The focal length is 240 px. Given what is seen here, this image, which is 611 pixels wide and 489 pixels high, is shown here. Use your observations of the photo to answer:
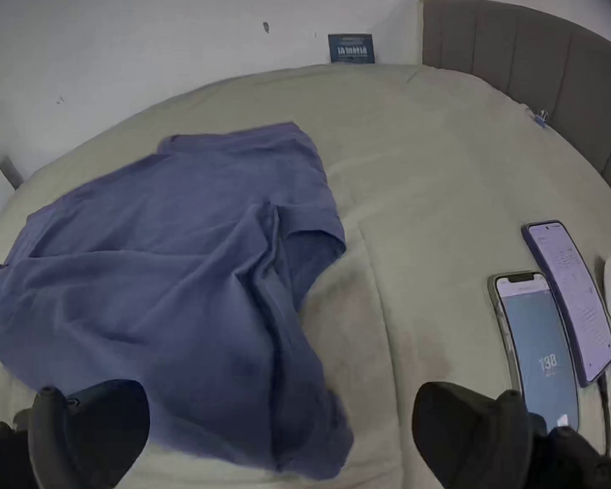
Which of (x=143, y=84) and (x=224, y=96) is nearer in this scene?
(x=224, y=96)

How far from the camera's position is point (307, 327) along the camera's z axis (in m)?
0.144

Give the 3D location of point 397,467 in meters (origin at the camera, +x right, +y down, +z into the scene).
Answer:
(0.054, 0.117, 0.086)

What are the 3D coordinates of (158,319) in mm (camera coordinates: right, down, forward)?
(-130, 65, 179)

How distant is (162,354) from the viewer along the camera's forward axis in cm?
16.3

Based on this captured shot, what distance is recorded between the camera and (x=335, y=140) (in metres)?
0.280

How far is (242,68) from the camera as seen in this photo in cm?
75.6

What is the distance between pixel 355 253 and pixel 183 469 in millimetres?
189

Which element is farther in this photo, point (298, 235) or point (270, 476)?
point (298, 235)

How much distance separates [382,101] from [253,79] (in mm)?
495

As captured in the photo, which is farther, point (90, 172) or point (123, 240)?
point (90, 172)

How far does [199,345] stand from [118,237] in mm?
156

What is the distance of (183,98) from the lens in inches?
25.37

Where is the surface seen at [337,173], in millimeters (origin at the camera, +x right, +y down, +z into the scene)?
(33, -72, 237)

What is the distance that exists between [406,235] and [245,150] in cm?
20.3

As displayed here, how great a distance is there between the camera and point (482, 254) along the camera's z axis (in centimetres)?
16.5

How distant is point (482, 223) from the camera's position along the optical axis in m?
0.183

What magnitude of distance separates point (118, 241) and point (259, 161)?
0.180 meters

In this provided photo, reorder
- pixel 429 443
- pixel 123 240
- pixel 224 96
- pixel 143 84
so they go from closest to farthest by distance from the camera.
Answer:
1. pixel 429 443
2. pixel 123 240
3. pixel 224 96
4. pixel 143 84

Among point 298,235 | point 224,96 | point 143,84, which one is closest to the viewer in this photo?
point 298,235

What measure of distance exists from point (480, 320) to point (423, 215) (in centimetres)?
9.8

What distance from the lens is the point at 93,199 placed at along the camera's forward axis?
0.897 ft

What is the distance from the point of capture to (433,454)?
6.7 cm
